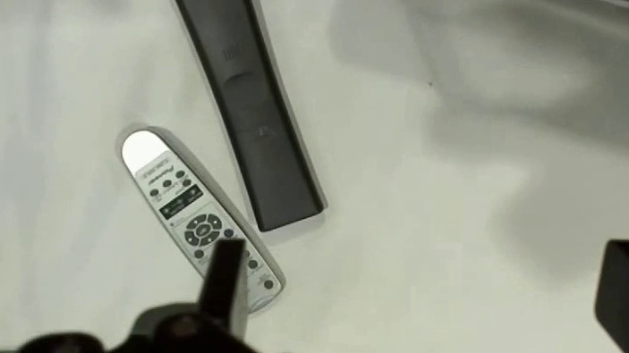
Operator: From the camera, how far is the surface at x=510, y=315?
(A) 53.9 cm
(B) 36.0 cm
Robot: A
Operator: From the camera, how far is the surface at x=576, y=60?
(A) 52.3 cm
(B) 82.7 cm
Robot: A
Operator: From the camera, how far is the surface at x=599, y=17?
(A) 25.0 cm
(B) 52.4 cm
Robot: B
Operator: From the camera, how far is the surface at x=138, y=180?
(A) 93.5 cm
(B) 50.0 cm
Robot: B
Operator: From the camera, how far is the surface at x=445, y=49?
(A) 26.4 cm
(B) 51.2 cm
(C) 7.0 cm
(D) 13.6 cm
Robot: B
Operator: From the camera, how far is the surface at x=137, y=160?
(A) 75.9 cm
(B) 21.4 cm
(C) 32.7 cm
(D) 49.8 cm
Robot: D
